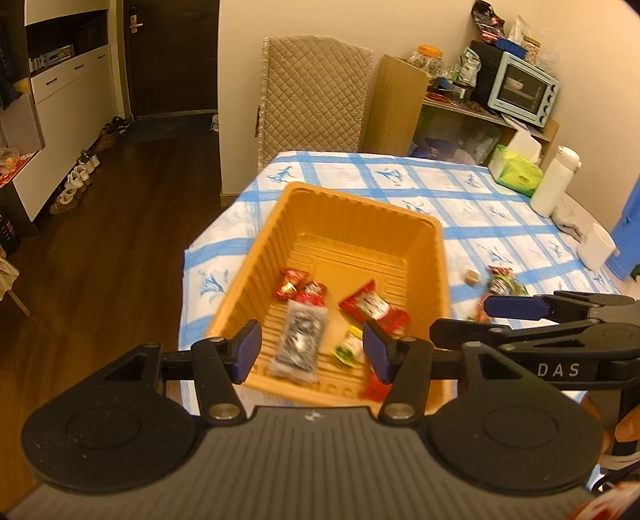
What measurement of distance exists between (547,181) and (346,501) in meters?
0.772

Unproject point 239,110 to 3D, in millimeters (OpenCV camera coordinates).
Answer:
(-333, -646, 1210)

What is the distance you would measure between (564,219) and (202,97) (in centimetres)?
285.2

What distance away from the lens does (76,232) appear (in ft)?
4.307

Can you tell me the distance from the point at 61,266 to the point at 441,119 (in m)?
2.148

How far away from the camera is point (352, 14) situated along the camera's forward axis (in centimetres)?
94.9

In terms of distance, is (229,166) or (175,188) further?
(175,188)

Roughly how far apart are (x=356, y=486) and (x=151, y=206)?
178.5 centimetres

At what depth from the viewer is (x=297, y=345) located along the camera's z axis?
27.4 cm

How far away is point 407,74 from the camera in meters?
0.959

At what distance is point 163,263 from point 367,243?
45.30 inches

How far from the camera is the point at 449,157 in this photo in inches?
48.23

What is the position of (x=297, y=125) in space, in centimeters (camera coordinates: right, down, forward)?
(-6.0, -50.1, 109.9)

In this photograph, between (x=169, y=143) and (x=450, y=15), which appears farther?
(x=169, y=143)

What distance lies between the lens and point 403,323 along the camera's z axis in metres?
0.304

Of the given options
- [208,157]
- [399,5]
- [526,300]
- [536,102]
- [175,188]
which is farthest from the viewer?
[208,157]

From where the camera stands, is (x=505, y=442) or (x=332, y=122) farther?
(x=332, y=122)

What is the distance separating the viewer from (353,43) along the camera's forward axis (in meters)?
1.046

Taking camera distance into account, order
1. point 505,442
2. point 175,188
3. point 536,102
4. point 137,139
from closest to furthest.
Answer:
1. point 505,442
2. point 536,102
3. point 175,188
4. point 137,139

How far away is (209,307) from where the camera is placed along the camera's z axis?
1.042 feet

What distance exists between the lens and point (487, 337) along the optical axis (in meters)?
0.135

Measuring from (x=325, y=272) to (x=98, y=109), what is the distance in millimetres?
2649

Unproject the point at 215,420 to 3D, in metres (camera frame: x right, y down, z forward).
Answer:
(-0.021, 0.036, 0.055)
